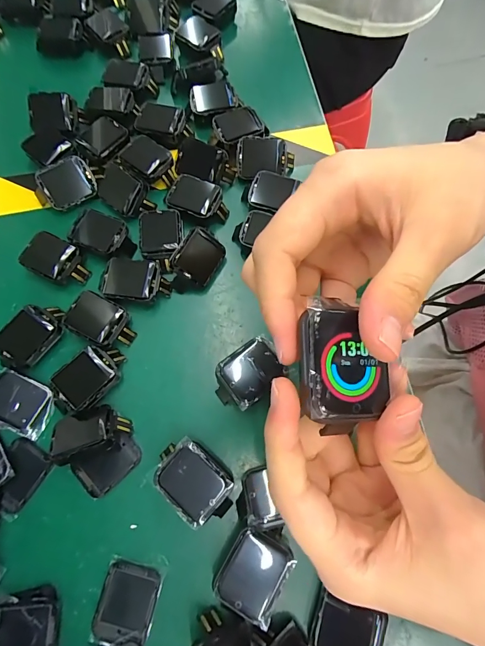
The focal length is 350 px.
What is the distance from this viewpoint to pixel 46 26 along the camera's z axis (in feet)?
1.099

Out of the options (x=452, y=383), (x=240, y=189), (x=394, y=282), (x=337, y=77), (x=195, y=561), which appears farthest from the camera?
(x=337, y=77)

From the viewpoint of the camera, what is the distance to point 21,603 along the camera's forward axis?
0.199 m

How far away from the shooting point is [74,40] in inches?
13.10

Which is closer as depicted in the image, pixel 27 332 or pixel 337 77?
pixel 27 332

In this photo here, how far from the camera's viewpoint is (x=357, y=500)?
0.495 ft

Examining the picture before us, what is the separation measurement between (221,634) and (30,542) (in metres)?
0.127

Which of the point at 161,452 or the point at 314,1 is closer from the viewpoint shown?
the point at 161,452

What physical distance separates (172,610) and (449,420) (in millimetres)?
285

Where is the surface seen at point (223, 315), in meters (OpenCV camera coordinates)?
(-0.014, -0.006, 0.266)

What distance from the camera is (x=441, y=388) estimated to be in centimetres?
34.7

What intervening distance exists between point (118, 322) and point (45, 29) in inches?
12.00

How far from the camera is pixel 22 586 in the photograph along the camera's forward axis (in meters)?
0.205

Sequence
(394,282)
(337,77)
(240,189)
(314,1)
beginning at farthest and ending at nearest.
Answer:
(337,77)
(314,1)
(240,189)
(394,282)

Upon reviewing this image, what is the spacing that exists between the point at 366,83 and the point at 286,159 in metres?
0.536

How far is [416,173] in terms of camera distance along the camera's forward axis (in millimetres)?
130

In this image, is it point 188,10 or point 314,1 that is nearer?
point 188,10

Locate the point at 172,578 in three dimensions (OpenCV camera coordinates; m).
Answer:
(-0.042, 0.156, 0.209)

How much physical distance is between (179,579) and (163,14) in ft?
1.564

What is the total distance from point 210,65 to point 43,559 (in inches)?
15.83

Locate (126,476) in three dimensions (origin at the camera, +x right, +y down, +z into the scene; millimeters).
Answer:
(-76, 101, 227)

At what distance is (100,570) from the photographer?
0.687 feet

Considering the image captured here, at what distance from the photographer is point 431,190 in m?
0.129
